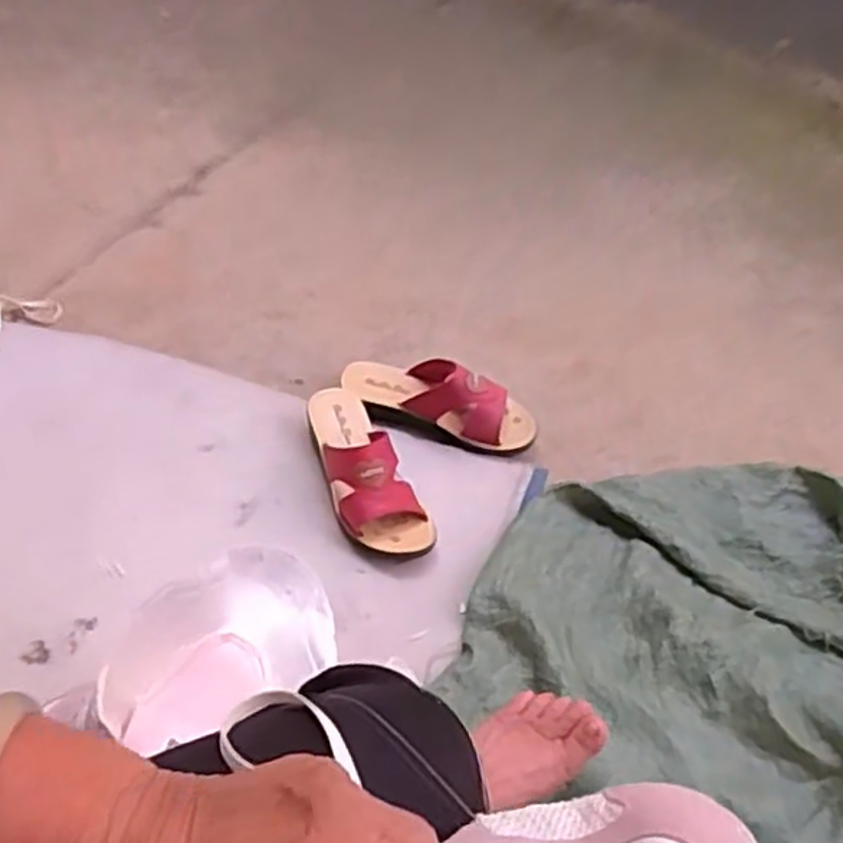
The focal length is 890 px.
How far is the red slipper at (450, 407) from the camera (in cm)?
103.8
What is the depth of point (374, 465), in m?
0.919
